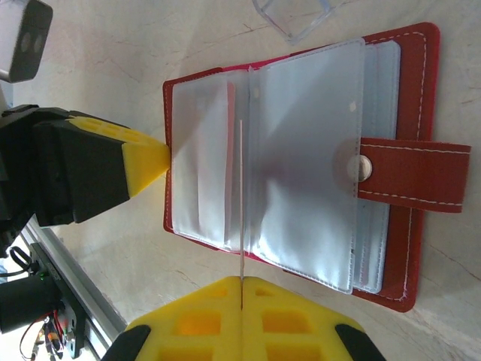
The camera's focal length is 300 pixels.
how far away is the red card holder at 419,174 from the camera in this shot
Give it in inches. 3.9in
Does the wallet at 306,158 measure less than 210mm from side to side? yes
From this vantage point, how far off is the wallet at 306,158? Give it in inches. 4.9in
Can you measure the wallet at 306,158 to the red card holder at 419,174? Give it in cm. 4.2cm
